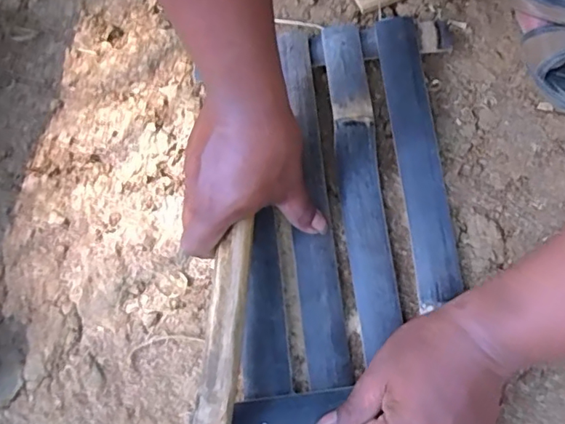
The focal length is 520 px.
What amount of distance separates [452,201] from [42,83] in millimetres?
396

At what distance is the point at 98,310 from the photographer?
439 mm

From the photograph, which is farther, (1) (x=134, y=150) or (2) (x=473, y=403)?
(1) (x=134, y=150)

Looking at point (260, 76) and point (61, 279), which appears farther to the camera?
point (61, 279)

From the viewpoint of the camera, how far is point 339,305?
1.365 feet

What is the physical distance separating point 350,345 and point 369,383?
64 millimetres

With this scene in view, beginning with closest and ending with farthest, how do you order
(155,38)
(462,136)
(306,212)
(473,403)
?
(473,403), (306,212), (462,136), (155,38)

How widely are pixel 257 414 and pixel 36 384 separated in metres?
0.177

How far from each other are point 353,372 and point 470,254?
0.438 feet

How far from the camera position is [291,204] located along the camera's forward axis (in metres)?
0.396

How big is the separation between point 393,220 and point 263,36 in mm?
198

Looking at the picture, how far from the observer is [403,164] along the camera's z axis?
436 mm

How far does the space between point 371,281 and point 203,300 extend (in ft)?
0.451

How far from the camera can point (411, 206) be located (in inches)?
16.80

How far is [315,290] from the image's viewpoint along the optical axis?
41.3 cm

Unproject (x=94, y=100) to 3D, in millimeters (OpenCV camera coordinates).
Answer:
(-176, -106, 502)

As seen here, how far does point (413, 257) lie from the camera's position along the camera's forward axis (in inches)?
16.52

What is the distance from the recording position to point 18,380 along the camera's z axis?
1.400 feet

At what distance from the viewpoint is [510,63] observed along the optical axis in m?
0.471

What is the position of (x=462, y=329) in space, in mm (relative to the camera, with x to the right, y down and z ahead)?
(114, 74, 327)

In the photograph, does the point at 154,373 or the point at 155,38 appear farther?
the point at 155,38

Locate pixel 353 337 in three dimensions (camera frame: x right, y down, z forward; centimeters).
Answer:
(5.7, 9.8, 41.4)

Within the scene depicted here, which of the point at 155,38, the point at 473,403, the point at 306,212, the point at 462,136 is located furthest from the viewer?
the point at 155,38
